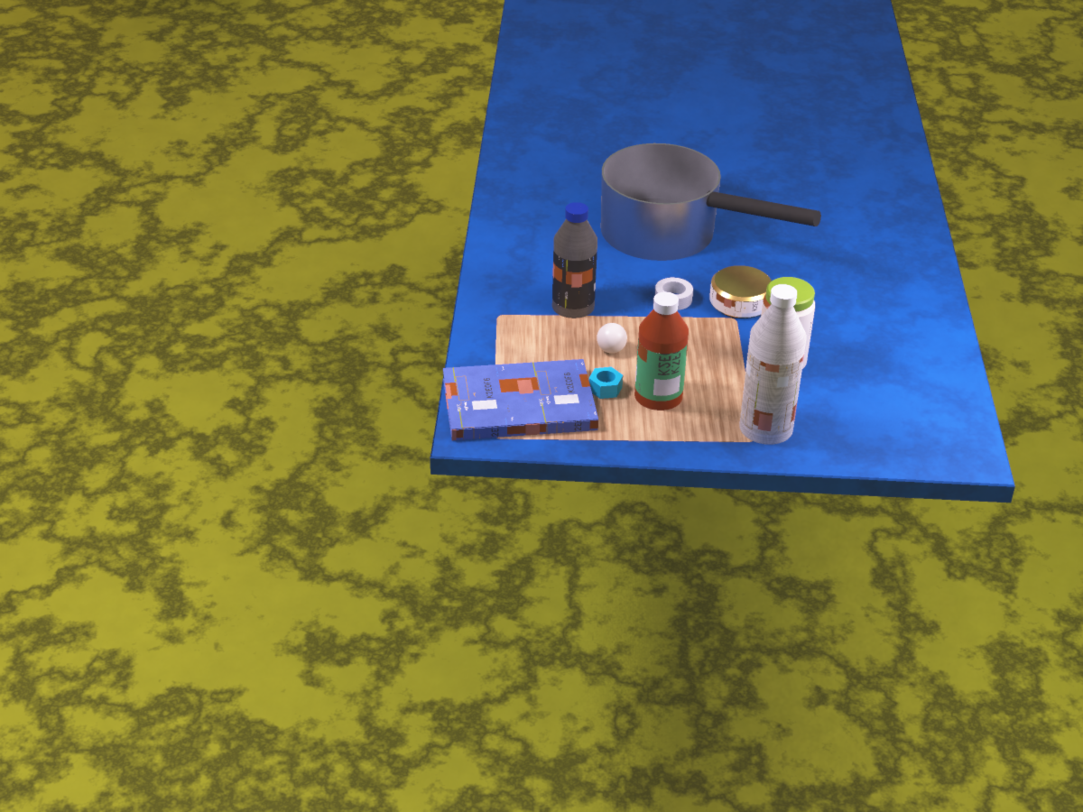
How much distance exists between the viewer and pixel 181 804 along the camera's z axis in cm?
251.7

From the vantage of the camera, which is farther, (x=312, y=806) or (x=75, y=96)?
(x=75, y=96)

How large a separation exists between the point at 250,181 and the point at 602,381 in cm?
199.1

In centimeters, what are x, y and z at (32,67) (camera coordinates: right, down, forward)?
(-132.3, -88.2, 435.1)

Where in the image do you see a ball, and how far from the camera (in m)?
[612, 337], 2.179 m

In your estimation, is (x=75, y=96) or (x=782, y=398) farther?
(x=75, y=96)

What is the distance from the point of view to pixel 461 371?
2141mm

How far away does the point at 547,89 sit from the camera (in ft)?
9.11

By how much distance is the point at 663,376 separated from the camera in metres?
2.08

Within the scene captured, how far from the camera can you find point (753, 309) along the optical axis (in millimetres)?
2261

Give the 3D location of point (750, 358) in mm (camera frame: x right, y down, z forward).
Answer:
(251, -57, 2012)

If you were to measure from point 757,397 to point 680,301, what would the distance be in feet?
0.96

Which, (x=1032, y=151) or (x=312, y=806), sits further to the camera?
(x=1032, y=151)

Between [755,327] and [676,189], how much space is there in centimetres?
54.8

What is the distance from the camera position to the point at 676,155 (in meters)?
2.46

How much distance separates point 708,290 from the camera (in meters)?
2.33

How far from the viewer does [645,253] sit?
2377mm

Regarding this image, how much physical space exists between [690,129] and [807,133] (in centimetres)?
18.6
